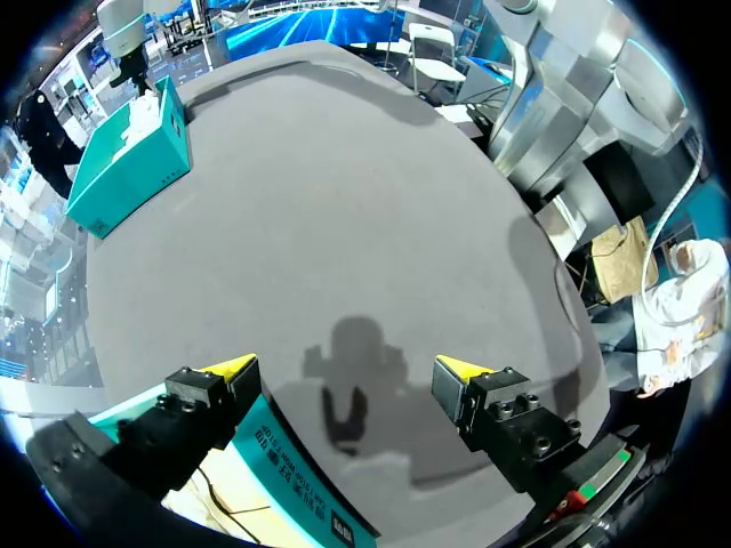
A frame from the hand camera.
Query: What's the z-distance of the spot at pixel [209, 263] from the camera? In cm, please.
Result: 33.2
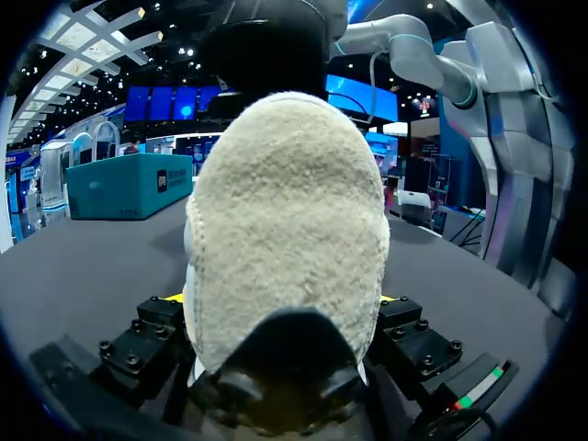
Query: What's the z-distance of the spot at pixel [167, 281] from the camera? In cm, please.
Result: 15.5
